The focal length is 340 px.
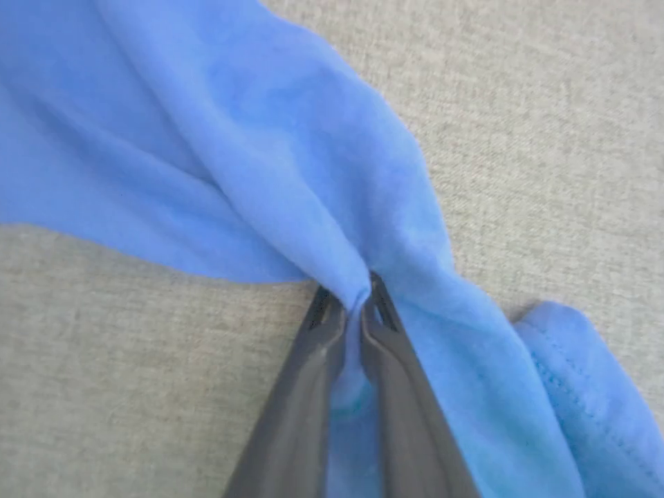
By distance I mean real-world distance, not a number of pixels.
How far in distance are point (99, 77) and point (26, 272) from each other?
0.058m

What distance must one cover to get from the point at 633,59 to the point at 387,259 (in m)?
0.118

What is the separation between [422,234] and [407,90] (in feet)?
0.154

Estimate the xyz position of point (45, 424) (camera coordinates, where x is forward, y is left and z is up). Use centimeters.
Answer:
(9.2, 7.8, -4.8)

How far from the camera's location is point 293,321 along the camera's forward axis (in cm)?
9.8

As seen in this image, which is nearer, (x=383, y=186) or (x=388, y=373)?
(x=388, y=373)

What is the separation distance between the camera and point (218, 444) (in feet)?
0.309

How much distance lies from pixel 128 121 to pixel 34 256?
4.6 cm

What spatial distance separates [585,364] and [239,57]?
134 millimetres

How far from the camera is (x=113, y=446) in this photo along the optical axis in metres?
0.092

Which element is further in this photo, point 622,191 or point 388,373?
point 622,191

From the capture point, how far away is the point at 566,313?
10.1 centimetres

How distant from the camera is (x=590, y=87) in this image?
0.112 meters

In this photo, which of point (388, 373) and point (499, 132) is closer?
point (388, 373)

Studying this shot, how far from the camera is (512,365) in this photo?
0.301 feet

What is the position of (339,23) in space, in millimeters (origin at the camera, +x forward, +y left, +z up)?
(106, -3, 71)

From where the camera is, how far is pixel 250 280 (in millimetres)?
98

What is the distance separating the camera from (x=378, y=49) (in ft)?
0.351

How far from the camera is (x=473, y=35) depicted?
0.110m

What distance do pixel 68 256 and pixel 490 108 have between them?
135 millimetres

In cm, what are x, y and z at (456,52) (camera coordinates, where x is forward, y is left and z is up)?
(10.9, -4.1, 6.4)
